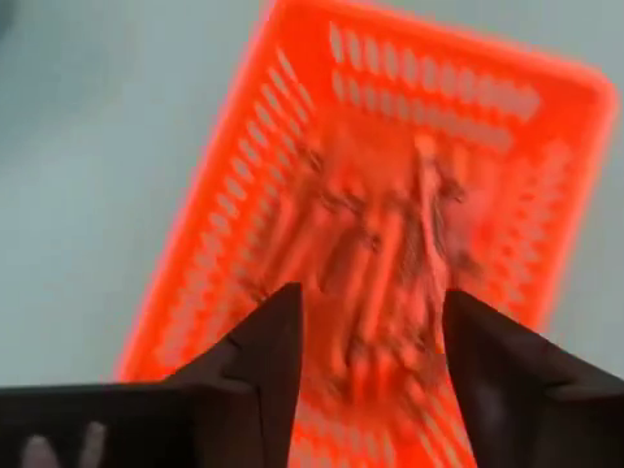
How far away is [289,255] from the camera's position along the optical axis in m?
0.18

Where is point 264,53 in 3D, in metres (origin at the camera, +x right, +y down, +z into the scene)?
(-0.016, -0.060, 0.140)

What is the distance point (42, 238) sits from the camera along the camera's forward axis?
0.671 feet

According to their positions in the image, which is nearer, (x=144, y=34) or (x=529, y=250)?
(x=529, y=250)

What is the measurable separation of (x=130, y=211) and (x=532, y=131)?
0.571ft

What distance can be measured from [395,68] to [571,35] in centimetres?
9.5

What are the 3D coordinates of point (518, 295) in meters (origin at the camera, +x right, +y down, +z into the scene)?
(0.064, 0.019, 0.127)

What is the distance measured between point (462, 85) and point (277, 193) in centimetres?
8.3

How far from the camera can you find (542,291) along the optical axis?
0.380 feet

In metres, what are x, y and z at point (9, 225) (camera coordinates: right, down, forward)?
(-0.145, -0.004, 0.208)

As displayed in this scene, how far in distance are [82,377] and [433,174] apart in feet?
0.58

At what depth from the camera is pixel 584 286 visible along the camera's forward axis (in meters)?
0.17

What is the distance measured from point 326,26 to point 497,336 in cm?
11.7

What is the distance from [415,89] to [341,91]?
3.4cm

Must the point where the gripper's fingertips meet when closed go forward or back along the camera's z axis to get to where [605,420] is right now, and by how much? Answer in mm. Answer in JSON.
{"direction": "back", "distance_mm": 60}

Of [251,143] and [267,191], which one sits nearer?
[251,143]

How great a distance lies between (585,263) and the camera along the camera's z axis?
0.545 ft

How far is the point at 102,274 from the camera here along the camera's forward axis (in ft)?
0.65

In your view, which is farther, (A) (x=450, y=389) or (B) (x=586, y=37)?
(B) (x=586, y=37)

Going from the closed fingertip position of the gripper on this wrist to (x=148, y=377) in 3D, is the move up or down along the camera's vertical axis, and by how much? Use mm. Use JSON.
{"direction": "down", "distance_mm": 28}

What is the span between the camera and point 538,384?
61 mm

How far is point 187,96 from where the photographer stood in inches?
8.05

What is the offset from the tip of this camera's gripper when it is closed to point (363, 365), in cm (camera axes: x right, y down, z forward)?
(0.5, 3.3, 5.7)

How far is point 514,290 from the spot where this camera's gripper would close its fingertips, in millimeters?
54

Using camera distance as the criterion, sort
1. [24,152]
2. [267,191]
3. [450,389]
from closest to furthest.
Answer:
[450,389] < [267,191] < [24,152]

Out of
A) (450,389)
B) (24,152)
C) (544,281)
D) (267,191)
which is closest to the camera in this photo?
(544,281)

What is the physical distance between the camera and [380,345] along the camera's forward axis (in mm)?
166
